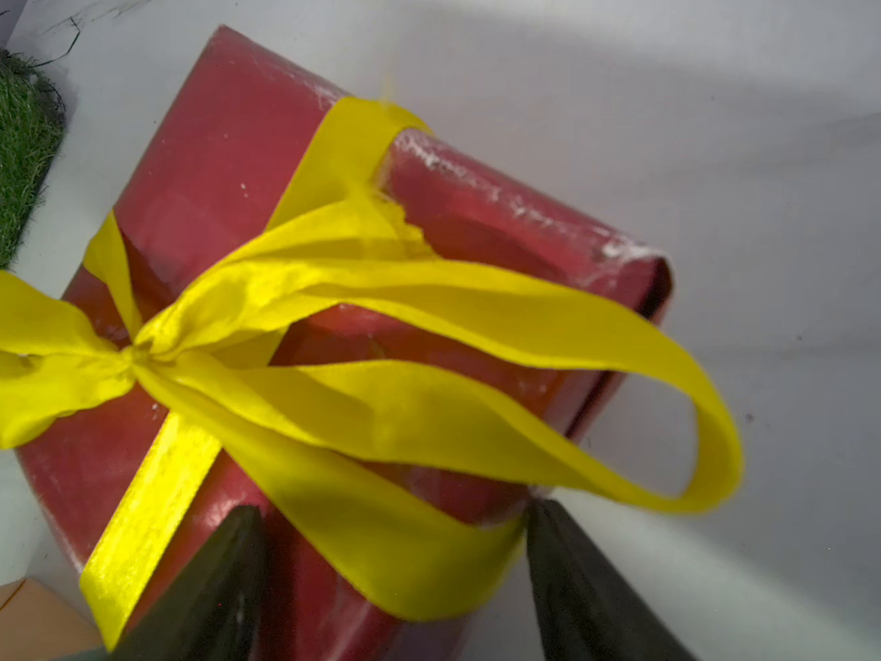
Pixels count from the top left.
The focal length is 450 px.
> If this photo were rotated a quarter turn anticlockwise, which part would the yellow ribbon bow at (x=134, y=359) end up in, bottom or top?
bottom
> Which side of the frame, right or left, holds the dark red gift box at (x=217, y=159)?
left
